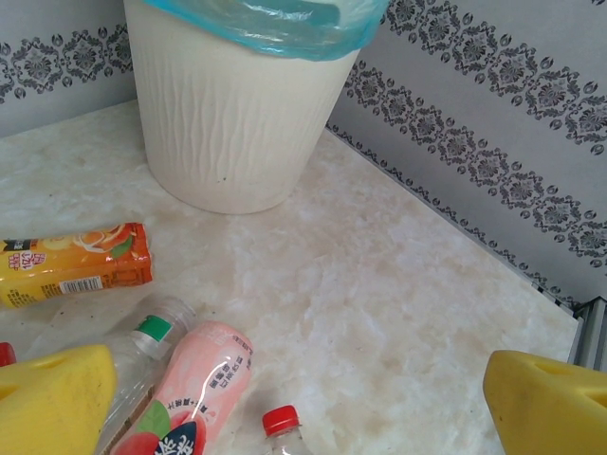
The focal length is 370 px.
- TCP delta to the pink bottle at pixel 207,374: left: 7.4 cm, down: 16.2 cm, forward: 14.6 cm
